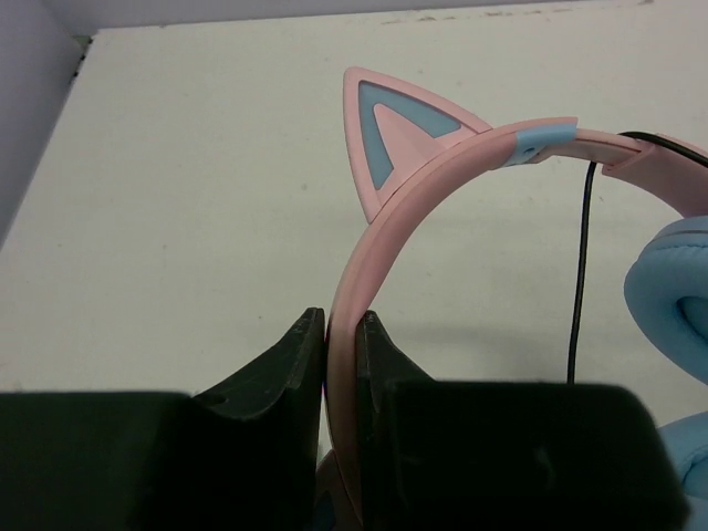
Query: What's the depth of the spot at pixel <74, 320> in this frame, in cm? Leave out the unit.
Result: 38.6
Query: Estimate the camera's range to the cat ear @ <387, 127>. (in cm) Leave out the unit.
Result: 13.8
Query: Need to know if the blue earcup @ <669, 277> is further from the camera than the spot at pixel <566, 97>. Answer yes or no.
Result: no
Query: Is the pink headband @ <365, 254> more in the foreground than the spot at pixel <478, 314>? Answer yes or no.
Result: yes
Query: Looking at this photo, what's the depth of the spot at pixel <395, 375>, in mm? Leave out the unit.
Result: 88
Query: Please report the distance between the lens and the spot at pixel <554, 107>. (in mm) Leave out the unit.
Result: 410
